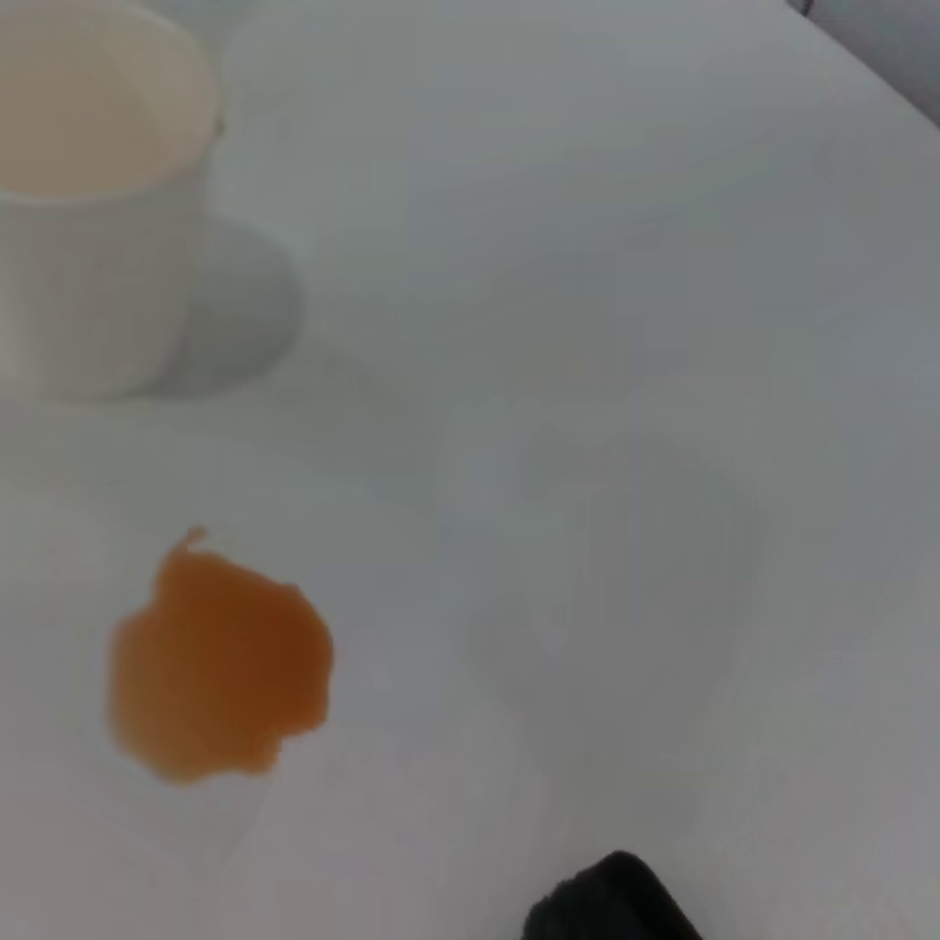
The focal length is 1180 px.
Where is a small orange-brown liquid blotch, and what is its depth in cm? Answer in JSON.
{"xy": [218, 666], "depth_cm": 28.7}
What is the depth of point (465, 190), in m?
0.389
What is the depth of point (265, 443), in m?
0.329
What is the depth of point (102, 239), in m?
0.265
